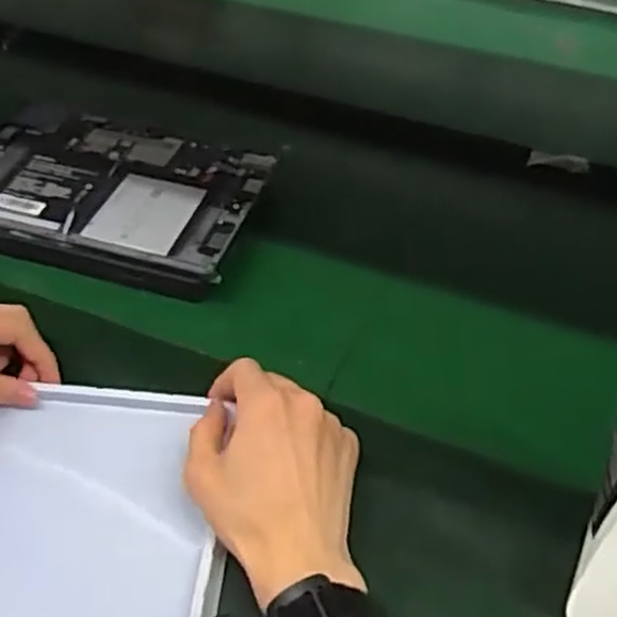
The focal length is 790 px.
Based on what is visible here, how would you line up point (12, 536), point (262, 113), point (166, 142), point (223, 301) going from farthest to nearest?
1. point (262, 113)
2. point (166, 142)
3. point (223, 301)
4. point (12, 536)

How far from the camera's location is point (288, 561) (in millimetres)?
402

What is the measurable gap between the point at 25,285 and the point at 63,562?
229mm

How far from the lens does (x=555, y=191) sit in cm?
69.6

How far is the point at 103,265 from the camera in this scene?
2.014 ft

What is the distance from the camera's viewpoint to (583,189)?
689 millimetres

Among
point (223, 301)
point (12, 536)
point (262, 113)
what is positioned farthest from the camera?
point (262, 113)

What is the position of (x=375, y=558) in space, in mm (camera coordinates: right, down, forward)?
(38, 143, 457)

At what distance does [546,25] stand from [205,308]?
0.608m

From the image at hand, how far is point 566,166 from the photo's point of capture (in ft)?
2.292

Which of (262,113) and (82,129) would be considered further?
(262,113)

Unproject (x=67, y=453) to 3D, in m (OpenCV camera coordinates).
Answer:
(-0.156, 0.093, 0.506)

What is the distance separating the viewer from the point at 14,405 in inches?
19.83

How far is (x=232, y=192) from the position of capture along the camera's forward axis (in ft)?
2.114

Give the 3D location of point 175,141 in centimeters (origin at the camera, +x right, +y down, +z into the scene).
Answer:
(-11.8, -14.7, 68.9)

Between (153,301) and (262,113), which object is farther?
(262,113)

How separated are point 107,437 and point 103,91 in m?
0.454

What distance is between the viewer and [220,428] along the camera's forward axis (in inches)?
18.43

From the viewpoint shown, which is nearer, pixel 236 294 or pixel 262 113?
pixel 236 294

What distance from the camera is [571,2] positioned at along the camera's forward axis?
0.953 metres

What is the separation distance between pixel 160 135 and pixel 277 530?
0.408 metres

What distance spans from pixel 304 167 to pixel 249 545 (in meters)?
0.394

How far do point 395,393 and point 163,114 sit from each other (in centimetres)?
43.6
